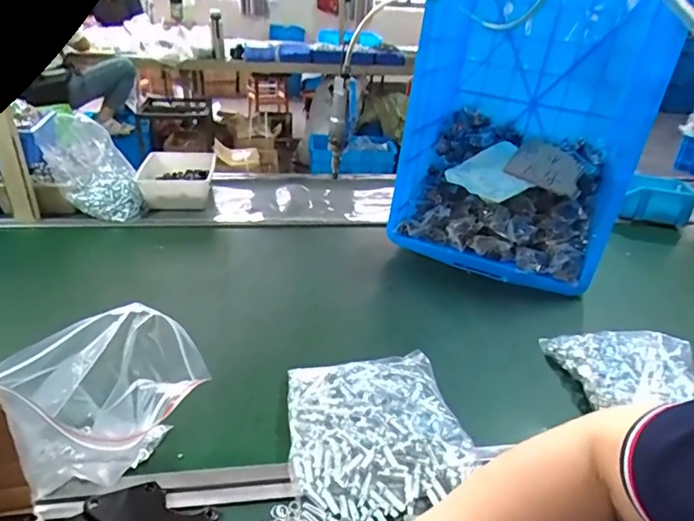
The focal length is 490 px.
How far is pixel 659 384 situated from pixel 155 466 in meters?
0.615

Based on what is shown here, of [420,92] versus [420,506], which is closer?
[420,506]

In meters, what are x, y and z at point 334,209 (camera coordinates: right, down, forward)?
(-0.031, -0.124, 1.207)

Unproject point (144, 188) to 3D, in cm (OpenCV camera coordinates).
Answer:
(-43.5, -15.5, 106.0)

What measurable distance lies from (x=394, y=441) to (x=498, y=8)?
941 mm

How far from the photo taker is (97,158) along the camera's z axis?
42.64 inches

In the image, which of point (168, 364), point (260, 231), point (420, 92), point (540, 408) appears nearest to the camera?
point (168, 364)

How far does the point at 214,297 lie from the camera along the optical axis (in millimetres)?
833

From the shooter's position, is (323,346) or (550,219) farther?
(550,219)

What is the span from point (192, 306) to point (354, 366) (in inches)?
13.10

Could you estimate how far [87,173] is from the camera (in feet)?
3.427

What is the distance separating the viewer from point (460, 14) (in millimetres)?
801

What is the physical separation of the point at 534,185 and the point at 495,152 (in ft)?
0.332

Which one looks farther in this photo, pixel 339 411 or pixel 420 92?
pixel 420 92

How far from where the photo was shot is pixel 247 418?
594mm

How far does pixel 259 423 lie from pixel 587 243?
679 mm

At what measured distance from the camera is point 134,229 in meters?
1.000

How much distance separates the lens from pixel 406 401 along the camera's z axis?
0.596 m

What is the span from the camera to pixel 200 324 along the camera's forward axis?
81.1 centimetres

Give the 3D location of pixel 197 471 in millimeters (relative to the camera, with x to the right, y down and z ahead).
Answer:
(-156, 220, 515)

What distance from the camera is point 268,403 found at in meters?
0.612

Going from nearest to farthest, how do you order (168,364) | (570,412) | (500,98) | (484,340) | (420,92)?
(168,364), (570,412), (484,340), (420,92), (500,98)

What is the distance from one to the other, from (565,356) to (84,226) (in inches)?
36.46
